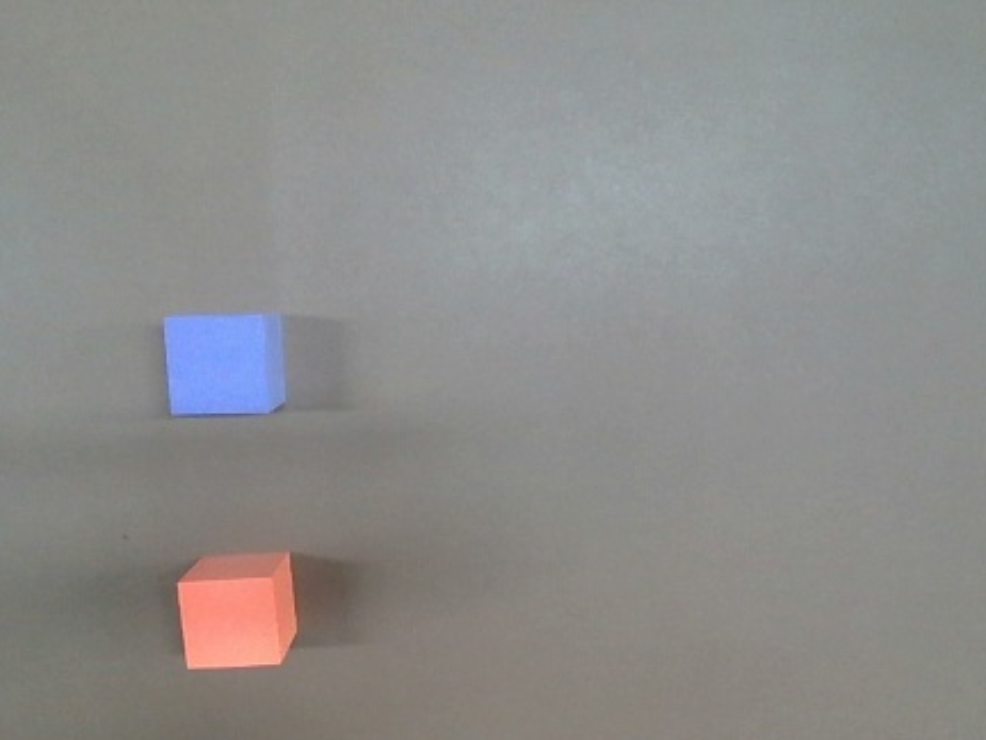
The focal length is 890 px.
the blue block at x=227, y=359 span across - 6.9 cm
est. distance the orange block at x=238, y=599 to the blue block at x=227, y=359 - 15.4 cm
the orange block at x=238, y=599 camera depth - 57.0 cm
